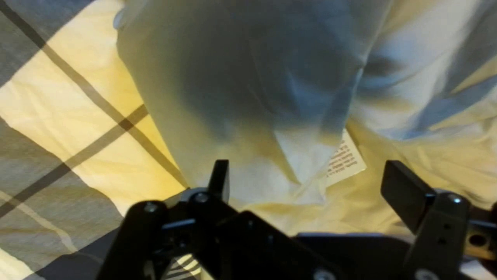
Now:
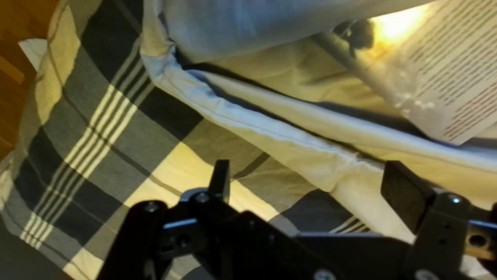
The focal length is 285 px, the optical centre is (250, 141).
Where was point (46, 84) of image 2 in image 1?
out of view
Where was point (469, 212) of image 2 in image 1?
on the gripper
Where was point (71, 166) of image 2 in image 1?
out of view
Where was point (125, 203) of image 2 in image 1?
out of view
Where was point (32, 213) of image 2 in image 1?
out of view
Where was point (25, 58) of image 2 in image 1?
out of view
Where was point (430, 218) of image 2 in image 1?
on the gripper
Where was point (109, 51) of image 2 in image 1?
out of view
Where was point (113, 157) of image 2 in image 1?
out of view
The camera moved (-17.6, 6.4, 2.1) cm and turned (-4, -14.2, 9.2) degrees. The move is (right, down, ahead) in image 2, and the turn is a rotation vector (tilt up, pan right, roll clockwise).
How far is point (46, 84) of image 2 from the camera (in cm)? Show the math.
Same point in image 1: out of view, so can't triangulate
Depth by eye: about 38.3 cm
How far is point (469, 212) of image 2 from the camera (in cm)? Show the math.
Same point in image 1: it moves with the camera, so can't triangulate
Depth by eye: about 10.6 cm
